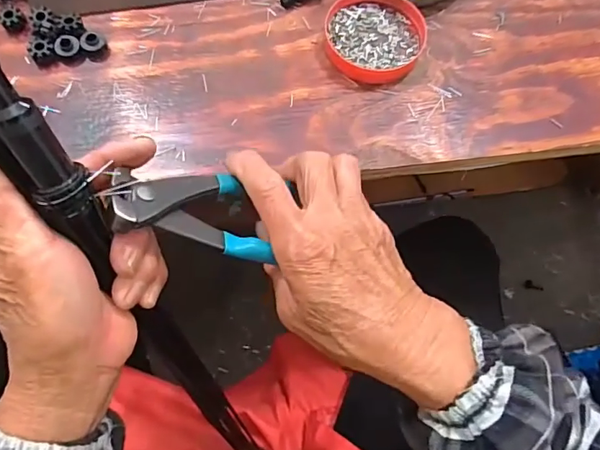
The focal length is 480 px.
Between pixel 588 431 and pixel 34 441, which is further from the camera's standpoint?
pixel 588 431

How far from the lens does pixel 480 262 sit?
575mm

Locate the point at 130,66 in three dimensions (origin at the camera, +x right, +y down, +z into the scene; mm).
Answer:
(-134, -125, 370)

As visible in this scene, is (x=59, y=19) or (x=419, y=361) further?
(x=59, y=19)

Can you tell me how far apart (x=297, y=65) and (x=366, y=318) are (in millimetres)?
223

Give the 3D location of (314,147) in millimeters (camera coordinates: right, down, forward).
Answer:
(11, -58, 353)

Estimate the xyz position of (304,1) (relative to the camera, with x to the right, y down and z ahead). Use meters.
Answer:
(0.004, -0.191, 0.401)

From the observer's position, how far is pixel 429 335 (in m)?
0.25

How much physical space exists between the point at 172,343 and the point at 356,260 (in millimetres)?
379

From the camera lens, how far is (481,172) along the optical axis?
46.12 inches

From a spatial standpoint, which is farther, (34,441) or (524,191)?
(524,191)

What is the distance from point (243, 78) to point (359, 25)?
4.19 inches

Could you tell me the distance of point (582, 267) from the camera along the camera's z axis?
114.1 cm

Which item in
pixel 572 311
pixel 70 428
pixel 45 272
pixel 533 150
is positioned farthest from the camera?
pixel 572 311

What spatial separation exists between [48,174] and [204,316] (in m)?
0.40

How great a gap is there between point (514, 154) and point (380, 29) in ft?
0.48

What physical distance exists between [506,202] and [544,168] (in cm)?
11.5

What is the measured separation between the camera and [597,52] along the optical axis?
39.1cm

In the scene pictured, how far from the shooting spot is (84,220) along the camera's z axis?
8.76 inches

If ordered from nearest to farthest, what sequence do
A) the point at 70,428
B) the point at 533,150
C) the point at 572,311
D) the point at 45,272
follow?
the point at 45,272
the point at 70,428
the point at 533,150
the point at 572,311

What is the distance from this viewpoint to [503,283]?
1176mm

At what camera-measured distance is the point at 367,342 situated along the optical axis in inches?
9.59

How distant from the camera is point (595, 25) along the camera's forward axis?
1.299 ft
